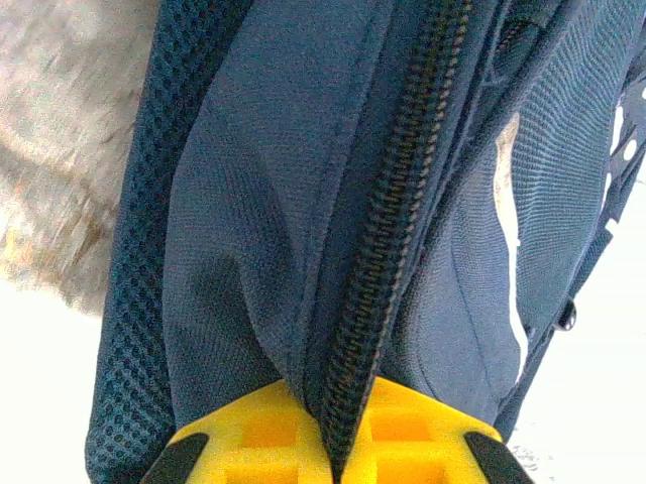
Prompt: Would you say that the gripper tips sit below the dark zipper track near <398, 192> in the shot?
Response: yes

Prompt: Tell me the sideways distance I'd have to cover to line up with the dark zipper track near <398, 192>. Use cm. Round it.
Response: 1 cm to the right

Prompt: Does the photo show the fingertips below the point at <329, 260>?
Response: yes

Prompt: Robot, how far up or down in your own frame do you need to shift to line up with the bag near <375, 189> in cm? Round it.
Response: 5 cm up

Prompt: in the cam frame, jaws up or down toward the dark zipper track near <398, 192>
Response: up

